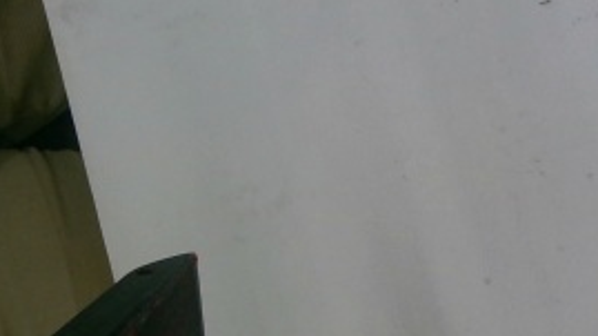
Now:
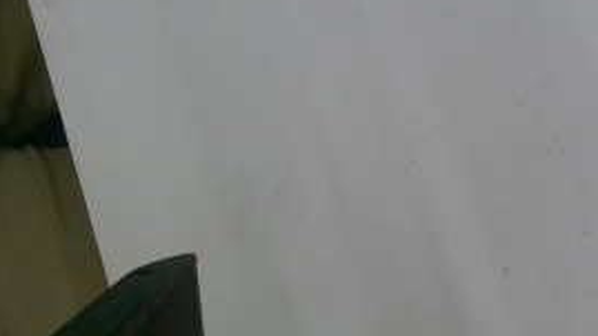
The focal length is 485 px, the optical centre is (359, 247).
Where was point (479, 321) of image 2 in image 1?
[461, 327]
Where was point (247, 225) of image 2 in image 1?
[248, 233]
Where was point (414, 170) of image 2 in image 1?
[405, 185]
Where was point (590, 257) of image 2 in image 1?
[564, 270]
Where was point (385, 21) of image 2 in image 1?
[382, 47]
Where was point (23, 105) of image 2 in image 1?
[27, 108]
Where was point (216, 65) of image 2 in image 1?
[223, 83]
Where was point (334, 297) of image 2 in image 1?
[328, 301]
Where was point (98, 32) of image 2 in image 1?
[113, 48]
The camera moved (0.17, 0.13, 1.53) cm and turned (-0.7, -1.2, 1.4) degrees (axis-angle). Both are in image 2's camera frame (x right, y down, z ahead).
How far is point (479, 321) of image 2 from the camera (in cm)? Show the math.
Match in image 1: (461, 327)
Lens distortion: small
Without the rotation = (461, 327) rotated by (0.7, 1.2, -1.4) degrees = (473, 319)
Shift in x = 473 - 479 = -6 px, too small to triangulate
Depth ~ 19.5 cm
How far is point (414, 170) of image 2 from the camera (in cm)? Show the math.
Match in image 1: (405, 185)
Lens distortion: small
Without the rotation = (405, 185) rotated by (0.7, 1.2, -1.4) degrees = (414, 178)
Shift in y = 178 - 170 = 8 px, too small to triangulate
Depth ~ 19.8 cm
